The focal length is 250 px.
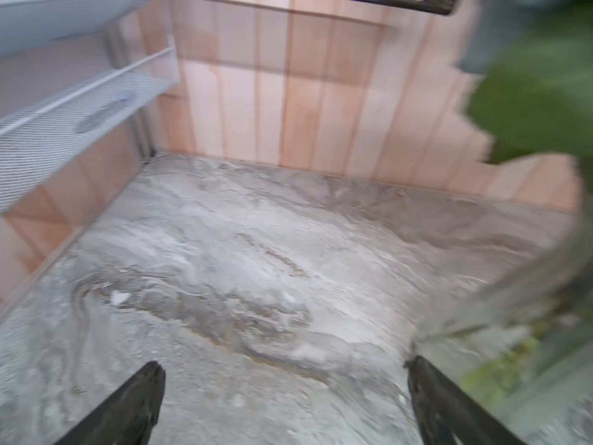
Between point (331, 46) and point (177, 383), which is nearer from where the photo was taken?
point (177, 383)

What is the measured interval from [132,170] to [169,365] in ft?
1.180

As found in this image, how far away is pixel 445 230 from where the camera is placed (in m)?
0.428

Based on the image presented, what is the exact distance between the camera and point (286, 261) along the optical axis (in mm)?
347

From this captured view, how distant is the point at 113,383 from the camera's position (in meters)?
0.225

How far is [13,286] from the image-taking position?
1.003ft

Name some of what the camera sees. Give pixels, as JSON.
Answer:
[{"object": "clear vase", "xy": [552, 293]}]

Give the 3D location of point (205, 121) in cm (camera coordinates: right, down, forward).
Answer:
(-18.4, -18.9, 49.8)

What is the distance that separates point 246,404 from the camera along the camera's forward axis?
0.745 feet

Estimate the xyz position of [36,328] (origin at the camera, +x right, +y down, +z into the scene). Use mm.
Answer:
(-278, 105, 249)

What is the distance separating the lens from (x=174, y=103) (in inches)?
18.97

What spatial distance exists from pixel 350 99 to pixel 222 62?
232 mm

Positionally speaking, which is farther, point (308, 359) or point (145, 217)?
point (145, 217)

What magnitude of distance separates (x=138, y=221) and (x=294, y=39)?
36.3cm

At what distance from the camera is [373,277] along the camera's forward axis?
0.345 m

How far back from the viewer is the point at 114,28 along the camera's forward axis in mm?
391

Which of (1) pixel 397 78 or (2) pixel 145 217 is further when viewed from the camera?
(1) pixel 397 78

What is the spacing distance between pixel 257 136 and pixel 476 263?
0.431 meters
